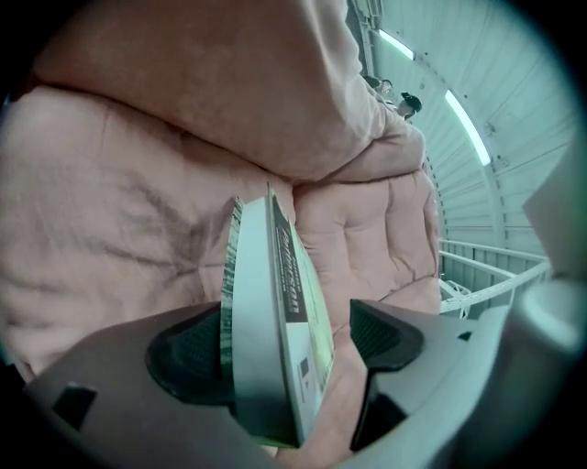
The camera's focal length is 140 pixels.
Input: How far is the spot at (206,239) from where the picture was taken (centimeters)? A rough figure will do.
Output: 11
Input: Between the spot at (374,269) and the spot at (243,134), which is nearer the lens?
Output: spot at (243,134)
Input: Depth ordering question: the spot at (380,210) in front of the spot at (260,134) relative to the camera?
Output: No.
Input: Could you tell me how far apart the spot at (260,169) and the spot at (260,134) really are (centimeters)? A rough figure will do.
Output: 6
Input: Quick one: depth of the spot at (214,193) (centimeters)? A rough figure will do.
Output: 11
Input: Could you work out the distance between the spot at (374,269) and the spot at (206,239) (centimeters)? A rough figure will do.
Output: 39
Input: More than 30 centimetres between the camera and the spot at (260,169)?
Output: No.
